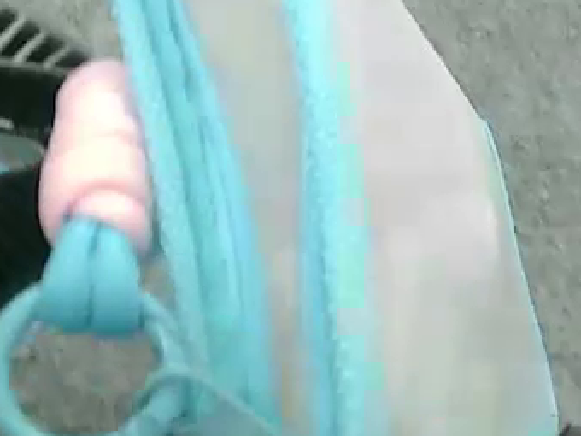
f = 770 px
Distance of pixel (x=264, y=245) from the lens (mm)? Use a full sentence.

In this image, the depth of pixel (x=264, y=245) is roughly 102 mm.

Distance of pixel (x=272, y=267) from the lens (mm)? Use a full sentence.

In this image, the depth of pixel (x=272, y=267) is roughly 102 mm.

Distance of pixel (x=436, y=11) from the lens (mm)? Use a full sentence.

In this image, the depth of pixel (x=436, y=11) is roughly 348 mm.

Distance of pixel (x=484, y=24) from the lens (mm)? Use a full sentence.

In this image, the depth of pixel (x=484, y=24) is roughly 357 mm.

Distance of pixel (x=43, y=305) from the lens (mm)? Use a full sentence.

In this image, the depth of pixel (x=43, y=305) is roughly 98 mm.

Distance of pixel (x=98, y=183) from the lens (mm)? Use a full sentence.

In this image, the depth of pixel (x=98, y=183) is roughly 99 mm.

